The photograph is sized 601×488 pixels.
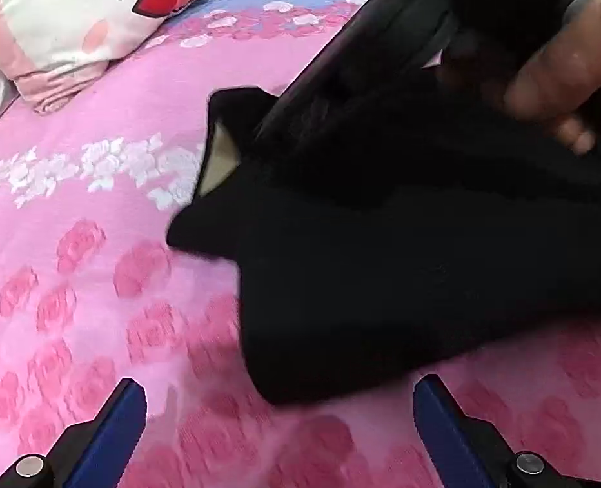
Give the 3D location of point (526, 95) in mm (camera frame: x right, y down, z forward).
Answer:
(61, -41, 90)

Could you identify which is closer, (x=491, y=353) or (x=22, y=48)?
(x=491, y=353)

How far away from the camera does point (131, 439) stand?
9.5 cm

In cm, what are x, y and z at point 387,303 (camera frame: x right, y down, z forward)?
(3.2, 2.2, 14.4)

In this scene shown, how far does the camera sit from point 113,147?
26.8 cm

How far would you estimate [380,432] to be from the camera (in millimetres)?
123

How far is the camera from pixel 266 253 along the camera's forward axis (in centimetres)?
16.1

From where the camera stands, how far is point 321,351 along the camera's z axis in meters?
0.139

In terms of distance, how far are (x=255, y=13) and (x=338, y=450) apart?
453 millimetres

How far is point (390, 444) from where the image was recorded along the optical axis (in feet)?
0.394

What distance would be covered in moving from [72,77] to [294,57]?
0.244 metres

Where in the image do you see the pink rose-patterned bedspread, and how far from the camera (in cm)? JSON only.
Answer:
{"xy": [53, 309], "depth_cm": 17.8}

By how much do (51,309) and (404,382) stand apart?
175 mm

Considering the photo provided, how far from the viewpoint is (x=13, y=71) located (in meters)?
0.328

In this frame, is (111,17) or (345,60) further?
(111,17)

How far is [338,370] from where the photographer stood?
5.37 inches

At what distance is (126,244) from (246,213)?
0.074 meters
